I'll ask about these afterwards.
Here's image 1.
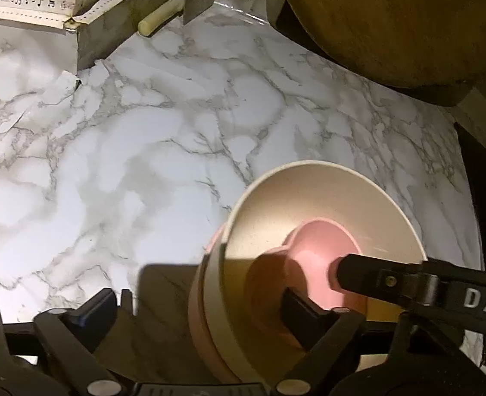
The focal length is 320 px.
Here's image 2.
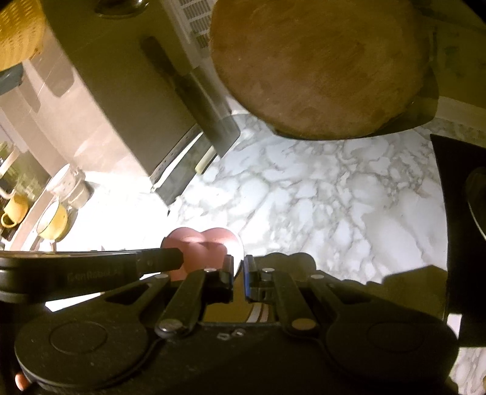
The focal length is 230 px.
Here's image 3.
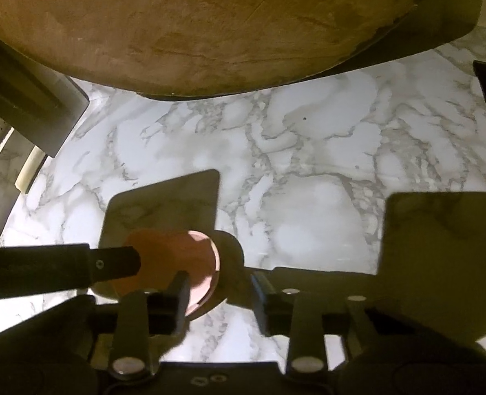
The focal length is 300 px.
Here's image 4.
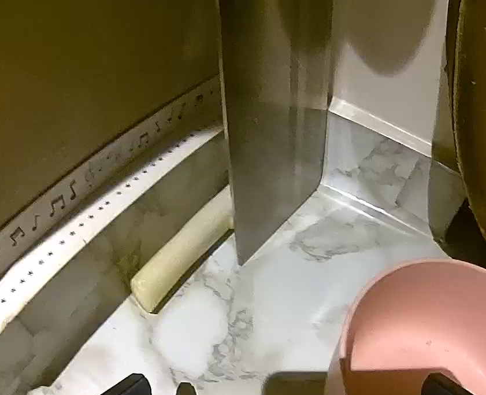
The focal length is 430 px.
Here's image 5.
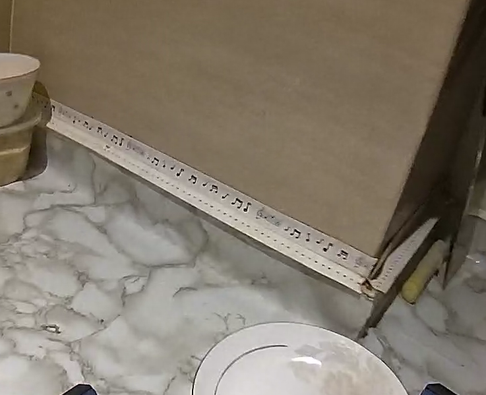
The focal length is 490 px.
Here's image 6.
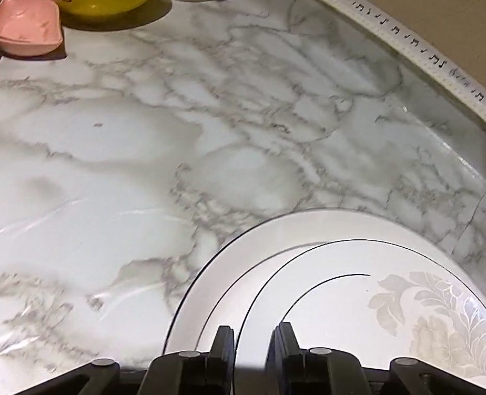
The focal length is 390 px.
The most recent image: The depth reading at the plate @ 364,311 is 0.18 m.
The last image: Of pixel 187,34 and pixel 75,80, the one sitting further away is pixel 187,34.
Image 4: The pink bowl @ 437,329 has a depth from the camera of 0.19 m.
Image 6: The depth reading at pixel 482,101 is 0.32 m.
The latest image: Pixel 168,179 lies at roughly 0.24 m from the camera.
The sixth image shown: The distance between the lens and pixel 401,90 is 0.37 m.
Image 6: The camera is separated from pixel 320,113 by 0.33 m.
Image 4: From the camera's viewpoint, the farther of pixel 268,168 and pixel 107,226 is pixel 268,168.
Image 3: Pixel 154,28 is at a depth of 0.20 m.
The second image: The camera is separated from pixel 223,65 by 0.32 m.
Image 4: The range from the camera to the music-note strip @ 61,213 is 0.17 m.
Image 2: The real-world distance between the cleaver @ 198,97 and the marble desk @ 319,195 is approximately 0.30 m.
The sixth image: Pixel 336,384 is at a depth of 0.08 m.
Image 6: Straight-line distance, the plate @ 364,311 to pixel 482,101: 0.27 m.
